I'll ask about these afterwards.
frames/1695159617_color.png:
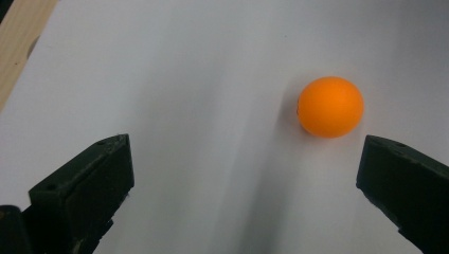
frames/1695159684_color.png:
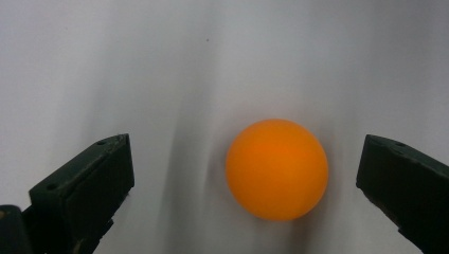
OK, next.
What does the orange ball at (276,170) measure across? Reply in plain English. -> About 3.8 centimeters across.
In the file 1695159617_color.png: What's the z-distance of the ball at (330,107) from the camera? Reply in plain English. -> About 13.4 centimeters.
